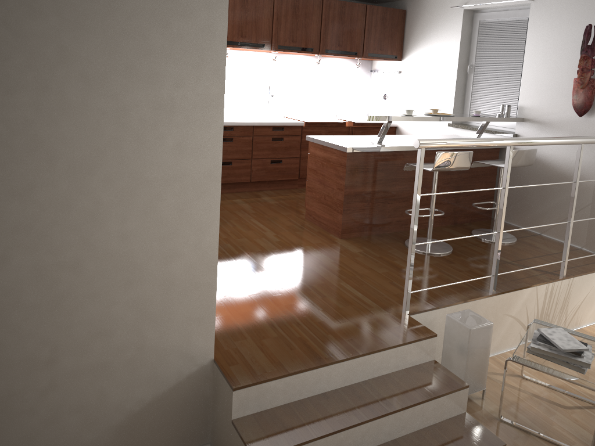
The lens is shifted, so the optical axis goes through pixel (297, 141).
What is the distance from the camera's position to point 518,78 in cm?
516

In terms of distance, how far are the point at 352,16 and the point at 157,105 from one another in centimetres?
429

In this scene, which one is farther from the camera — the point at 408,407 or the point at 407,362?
the point at 407,362

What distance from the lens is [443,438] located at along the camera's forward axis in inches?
95.7

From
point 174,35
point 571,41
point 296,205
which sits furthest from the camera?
point 296,205

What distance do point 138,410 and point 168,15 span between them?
175 centimetres

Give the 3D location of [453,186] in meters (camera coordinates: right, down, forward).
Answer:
(1.49, 0.43, 4.86)

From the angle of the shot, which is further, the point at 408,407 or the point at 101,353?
the point at 408,407

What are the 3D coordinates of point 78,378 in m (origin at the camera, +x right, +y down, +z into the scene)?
(-0.92, 1.00, 2.14)

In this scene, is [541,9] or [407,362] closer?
[407,362]

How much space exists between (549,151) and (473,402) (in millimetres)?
2602

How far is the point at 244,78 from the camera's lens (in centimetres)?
616

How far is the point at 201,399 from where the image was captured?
8.01ft

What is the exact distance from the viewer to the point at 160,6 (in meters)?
2.07

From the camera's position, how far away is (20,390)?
6.70ft

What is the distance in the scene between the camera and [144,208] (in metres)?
2.17

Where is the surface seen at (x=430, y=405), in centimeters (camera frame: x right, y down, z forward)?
(65, 129, 249)

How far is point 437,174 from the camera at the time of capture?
416 centimetres

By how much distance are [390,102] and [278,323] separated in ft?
14.4

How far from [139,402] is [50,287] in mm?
704

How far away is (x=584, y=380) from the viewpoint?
255cm

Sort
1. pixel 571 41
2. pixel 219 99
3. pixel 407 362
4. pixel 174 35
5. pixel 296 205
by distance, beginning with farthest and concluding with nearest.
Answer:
1. pixel 296 205
2. pixel 571 41
3. pixel 407 362
4. pixel 219 99
5. pixel 174 35

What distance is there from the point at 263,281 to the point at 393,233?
1620 mm
